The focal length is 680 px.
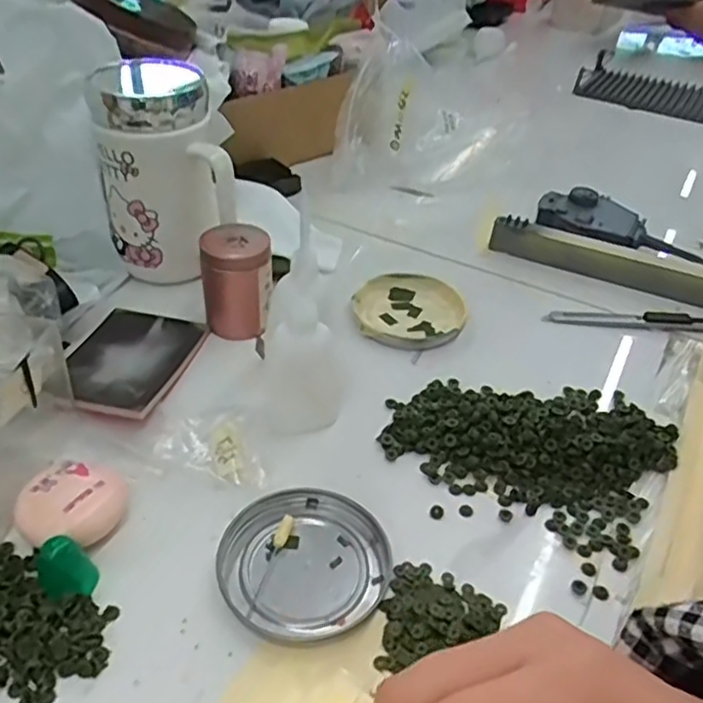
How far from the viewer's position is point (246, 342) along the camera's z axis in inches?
18.01

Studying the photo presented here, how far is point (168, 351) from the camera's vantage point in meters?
0.426

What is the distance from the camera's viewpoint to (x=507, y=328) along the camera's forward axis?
560 millimetres

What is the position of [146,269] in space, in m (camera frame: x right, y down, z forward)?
(-0.145, -0.058, 0.482)

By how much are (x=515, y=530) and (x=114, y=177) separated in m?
0.331

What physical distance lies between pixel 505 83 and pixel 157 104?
2.339ft

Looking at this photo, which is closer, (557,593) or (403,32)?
(557,593)

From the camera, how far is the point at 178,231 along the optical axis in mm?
462

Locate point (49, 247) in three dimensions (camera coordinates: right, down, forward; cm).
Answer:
(-21.3, -7.3, 47.9)

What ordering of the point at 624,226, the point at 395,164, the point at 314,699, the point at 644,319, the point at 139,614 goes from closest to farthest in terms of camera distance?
the point at 314,699, the point at 139,614, the point at 644,319, the point at 624,226, the point at 395,164

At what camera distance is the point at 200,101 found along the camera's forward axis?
0.446 meters

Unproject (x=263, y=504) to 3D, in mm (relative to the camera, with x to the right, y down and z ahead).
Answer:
(-45, 77, 343)

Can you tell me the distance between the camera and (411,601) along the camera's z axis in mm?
307

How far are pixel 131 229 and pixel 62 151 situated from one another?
2.93 inches

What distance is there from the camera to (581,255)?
53.4 centimetres

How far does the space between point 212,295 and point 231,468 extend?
135mm

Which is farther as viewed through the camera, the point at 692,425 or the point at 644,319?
the point at 644,319

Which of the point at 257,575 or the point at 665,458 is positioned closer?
the point at 257,575

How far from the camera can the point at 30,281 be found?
393 millimetres

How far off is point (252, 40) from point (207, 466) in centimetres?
42.8

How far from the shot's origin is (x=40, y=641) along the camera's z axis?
280mm

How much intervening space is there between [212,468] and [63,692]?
4.67 inches

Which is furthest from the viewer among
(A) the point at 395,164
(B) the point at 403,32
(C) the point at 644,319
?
(B) the point at 403,32
